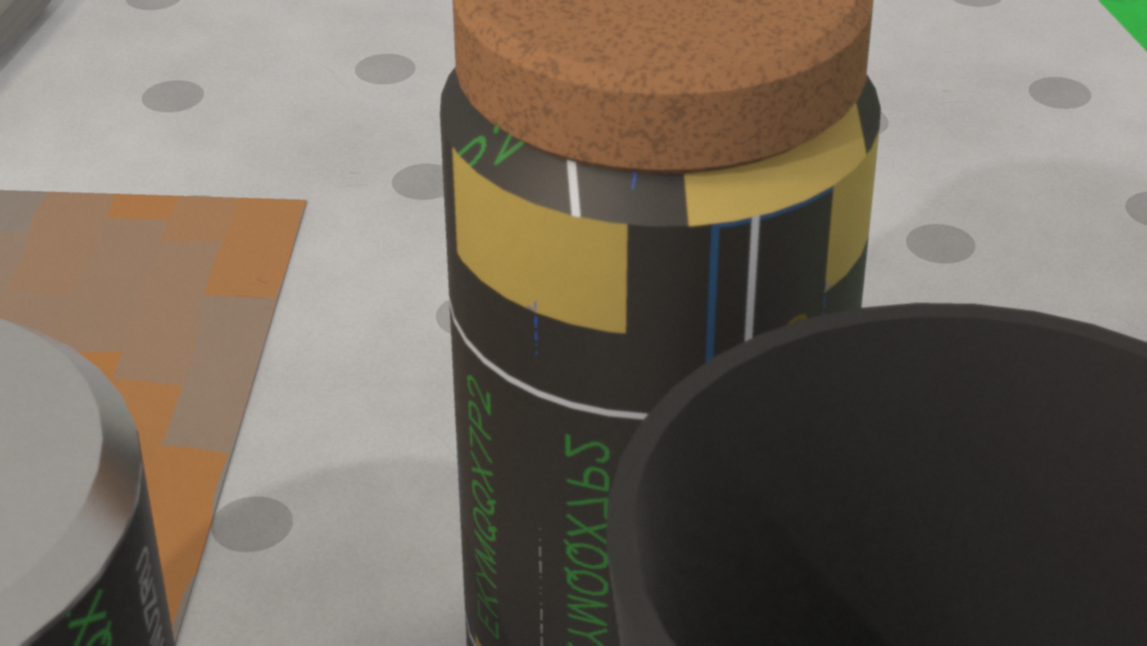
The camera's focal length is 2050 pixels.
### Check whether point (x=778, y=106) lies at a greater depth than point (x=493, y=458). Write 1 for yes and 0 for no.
0

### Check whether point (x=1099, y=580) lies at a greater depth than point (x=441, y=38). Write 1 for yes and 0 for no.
0

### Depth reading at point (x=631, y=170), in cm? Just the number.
26.1

